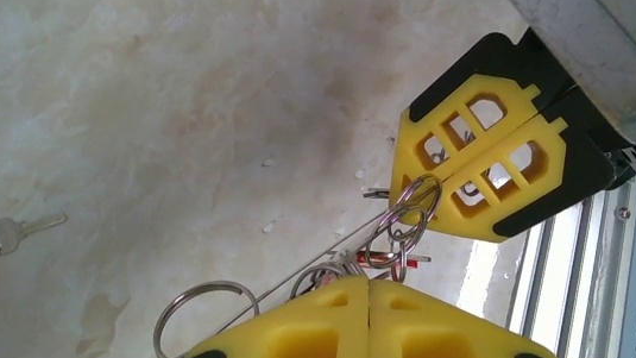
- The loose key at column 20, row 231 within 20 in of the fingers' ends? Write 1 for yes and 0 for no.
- 1
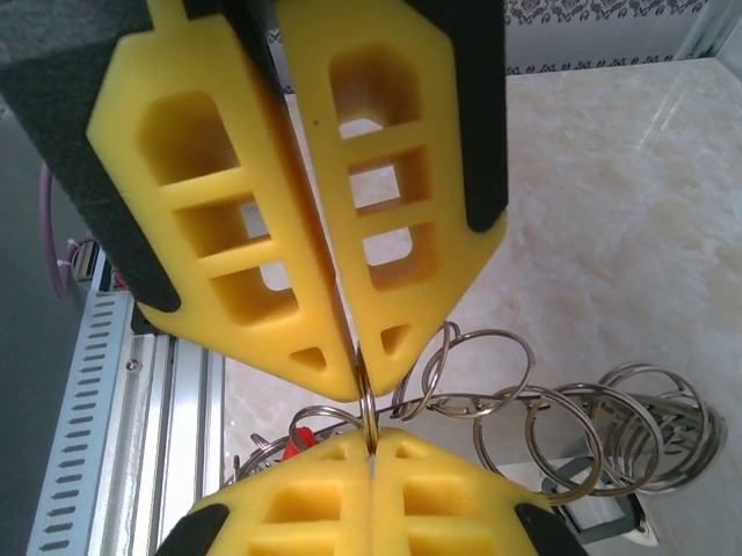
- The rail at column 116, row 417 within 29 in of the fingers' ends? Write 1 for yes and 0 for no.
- 1
